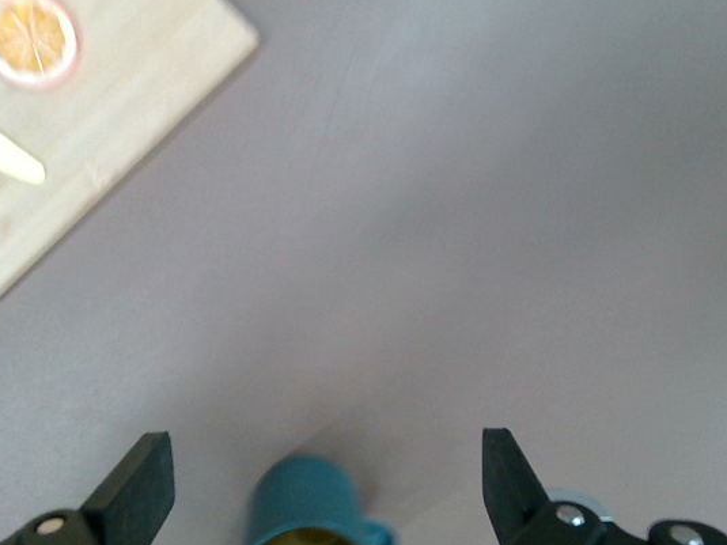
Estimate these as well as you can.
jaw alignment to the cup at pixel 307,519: left by 1.8 centimeters, then down by 10.8 centimeters
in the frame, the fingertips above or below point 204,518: above
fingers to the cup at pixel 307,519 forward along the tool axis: 11.9 centimeters
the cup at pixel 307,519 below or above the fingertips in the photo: below
